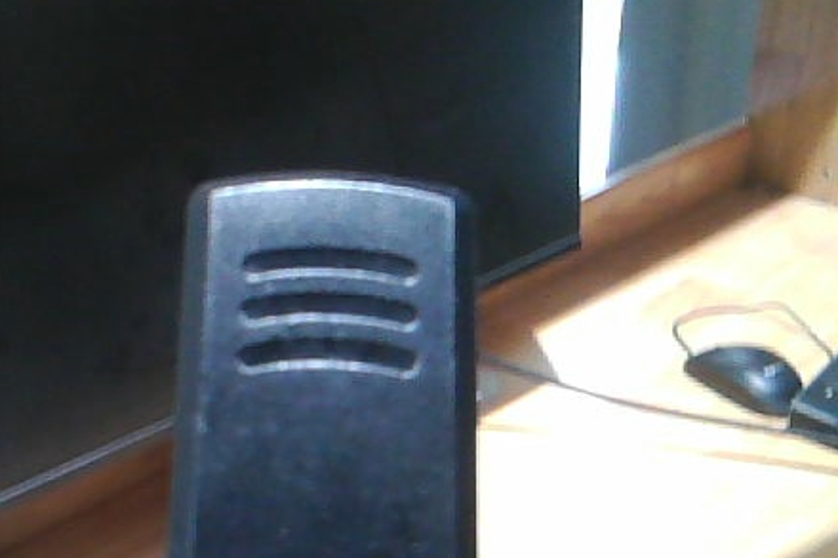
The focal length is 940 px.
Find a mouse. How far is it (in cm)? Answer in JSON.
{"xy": [749, 376], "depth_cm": 79.7}
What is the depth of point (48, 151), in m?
0.511
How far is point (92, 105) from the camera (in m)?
0.514
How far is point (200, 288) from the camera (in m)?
0.097
